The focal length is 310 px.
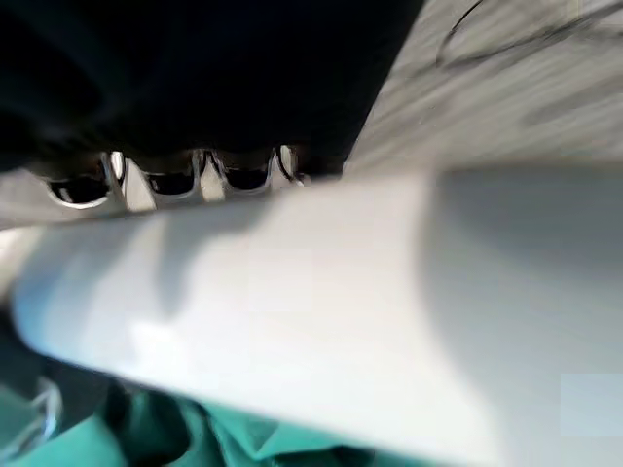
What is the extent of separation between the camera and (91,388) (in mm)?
122

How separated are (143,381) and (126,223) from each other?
0.162 feet

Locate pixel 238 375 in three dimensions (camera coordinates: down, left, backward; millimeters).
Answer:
(30, 14, -72)

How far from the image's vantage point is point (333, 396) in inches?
2.64

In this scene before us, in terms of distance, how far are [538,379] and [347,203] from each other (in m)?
0.05

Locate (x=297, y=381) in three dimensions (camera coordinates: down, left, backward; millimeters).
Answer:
(30, 0, -69)

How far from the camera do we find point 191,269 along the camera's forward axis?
0.08 metres

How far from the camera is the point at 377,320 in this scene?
0.06 meters

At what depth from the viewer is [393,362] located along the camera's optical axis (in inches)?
2.44

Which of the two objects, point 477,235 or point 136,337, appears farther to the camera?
point 136,337

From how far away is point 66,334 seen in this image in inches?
3.73

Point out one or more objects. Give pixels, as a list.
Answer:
- basket [291, 283]

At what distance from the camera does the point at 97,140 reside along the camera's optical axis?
6.2cm

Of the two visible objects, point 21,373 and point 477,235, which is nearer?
point 477,235

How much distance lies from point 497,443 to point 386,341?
0.03 metres

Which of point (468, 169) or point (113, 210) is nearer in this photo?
point (468, 169)

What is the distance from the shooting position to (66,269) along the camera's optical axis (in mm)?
101

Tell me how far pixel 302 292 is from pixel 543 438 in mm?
49
